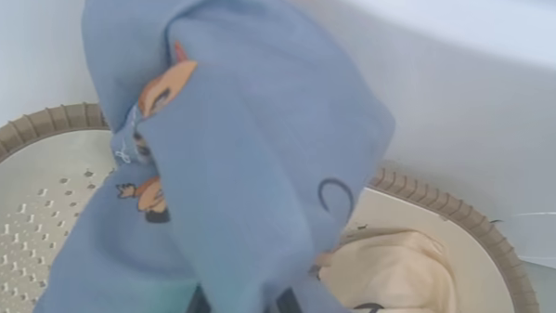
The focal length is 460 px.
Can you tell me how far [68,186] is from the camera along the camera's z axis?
22.7 centimetres

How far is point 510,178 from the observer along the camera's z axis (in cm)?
24.7

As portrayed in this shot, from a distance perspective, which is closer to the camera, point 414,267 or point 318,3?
point 318,3

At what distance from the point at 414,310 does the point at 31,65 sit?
218 millimetres

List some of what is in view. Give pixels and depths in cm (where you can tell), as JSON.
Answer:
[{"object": "basket", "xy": [34, 127], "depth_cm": 18.5}, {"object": "light-blue garment", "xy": [238, 140]}]

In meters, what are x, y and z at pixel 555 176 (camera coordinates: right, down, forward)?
(0.142, 0.011, 0.238)

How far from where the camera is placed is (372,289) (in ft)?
0.763

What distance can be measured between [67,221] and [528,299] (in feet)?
0.796

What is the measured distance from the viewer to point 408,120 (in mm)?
208

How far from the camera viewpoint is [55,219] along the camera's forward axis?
0.775ft

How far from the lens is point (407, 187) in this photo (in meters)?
0.231

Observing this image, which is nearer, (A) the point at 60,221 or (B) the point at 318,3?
(B) the point at 318,3

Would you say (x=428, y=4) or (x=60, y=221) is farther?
(x=60, y=221)

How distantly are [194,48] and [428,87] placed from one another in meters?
0.108

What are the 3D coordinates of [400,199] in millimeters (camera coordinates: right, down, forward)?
(63, 23, 235)

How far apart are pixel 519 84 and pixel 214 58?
12.2cm

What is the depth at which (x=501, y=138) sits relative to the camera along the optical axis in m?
0.210

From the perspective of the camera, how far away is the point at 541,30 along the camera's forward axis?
15.7 cm
